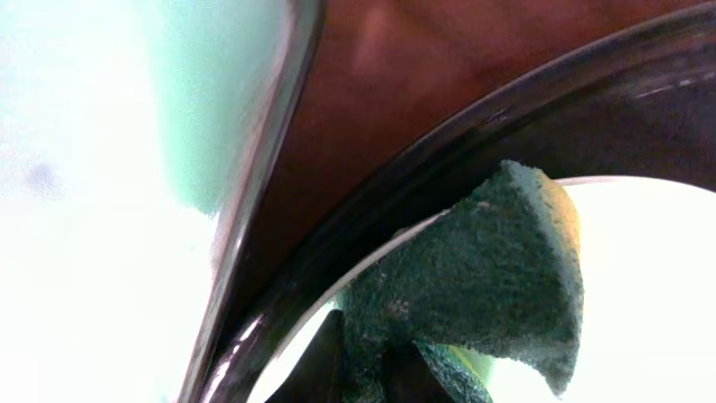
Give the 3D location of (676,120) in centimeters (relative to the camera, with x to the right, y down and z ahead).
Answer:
(8.4, -2.2, 9.6)

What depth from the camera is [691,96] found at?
9.5 cm

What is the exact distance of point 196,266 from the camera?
0.323ft

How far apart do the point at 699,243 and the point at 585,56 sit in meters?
0.064

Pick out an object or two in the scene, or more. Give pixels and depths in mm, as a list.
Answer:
- green-and-yellow sponge (481, 280): 83 mm

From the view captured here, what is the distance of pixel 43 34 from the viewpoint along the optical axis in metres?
0.078

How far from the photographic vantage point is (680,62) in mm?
90

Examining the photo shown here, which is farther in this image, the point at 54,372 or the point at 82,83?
the point at 54,372

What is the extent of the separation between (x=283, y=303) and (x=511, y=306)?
0.186 ft

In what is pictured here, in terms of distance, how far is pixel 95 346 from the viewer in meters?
0.103

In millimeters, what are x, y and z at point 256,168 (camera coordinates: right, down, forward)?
(-26, -9, 91)

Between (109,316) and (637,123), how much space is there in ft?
0.499

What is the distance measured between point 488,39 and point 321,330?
79 mm

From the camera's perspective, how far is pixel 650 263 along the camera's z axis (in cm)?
10.2

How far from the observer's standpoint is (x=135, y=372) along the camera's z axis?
0.349 ft

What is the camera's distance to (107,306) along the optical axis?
99 mm
